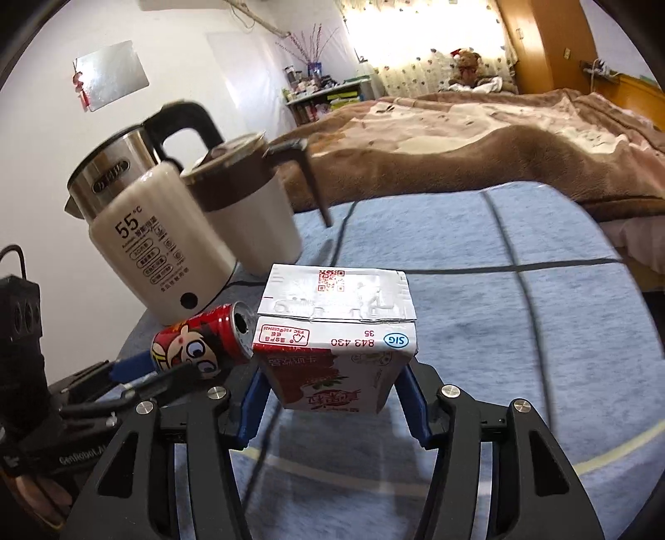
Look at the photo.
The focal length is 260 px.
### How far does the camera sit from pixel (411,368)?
approximately 9.2 centimetres

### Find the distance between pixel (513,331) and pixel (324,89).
approximately 247.7 centimetres

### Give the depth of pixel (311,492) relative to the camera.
approximately 10.2 centimetres

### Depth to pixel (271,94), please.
approximately 172.4 centimetres

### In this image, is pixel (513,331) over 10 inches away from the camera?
no

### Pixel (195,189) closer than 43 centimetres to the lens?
yes

